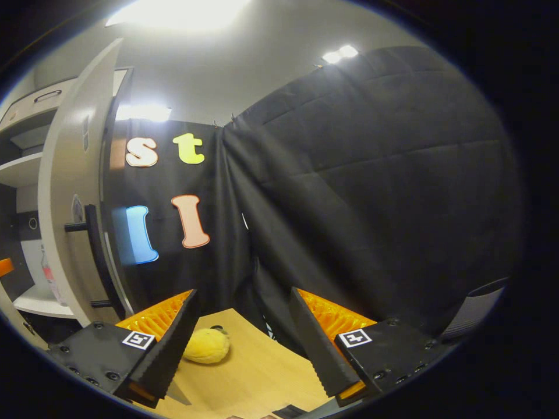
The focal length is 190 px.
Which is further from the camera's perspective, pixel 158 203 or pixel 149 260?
pixel 158 203

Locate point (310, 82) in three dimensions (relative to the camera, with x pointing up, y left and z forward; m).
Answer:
(0.637, -0.173, 0.644)

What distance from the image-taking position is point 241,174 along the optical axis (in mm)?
1049

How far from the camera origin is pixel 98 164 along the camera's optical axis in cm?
21.8

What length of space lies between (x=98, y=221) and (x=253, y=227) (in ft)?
2.601

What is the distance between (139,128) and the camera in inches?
28.76

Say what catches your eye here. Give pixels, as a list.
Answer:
- counter (254, 372)

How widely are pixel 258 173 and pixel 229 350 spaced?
3.042 feet

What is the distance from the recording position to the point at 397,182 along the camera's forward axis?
48.6 cm

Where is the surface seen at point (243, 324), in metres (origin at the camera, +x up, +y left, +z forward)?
(-0.597, 0.138, 0.686)

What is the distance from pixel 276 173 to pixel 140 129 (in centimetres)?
82.6

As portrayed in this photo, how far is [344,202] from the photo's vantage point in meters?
0.625

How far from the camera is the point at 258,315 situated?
0.971 metres

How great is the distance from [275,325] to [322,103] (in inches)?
51.15

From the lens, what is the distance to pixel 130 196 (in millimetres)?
635

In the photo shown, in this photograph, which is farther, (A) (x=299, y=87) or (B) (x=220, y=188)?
(B) (x=220, y=188)

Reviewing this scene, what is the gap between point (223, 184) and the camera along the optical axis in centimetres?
108.6

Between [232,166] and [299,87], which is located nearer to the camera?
[299,87]
